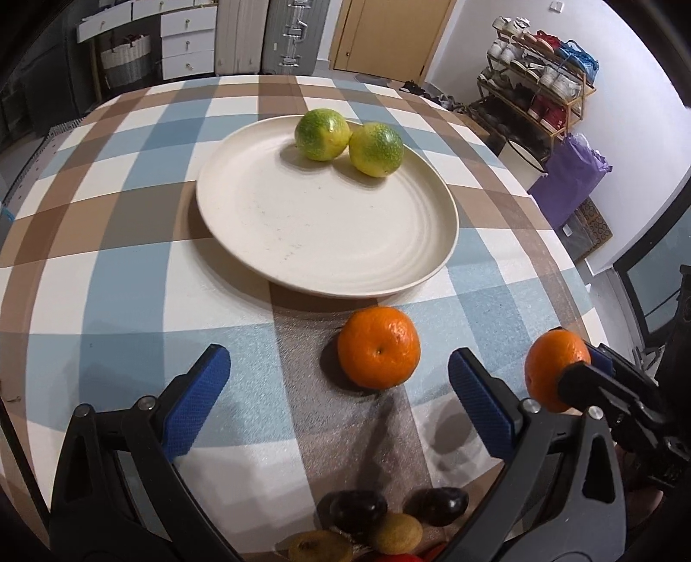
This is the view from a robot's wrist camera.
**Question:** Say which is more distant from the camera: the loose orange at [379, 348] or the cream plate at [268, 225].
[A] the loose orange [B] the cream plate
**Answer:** B

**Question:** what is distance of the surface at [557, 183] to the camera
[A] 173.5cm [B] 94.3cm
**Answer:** B

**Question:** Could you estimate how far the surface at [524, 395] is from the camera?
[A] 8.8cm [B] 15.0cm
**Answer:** B

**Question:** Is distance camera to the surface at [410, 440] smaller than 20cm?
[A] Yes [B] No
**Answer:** A

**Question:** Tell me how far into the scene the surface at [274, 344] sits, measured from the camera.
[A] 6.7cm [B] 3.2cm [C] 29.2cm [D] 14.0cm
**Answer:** D

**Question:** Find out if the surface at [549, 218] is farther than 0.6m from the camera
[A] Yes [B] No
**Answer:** A

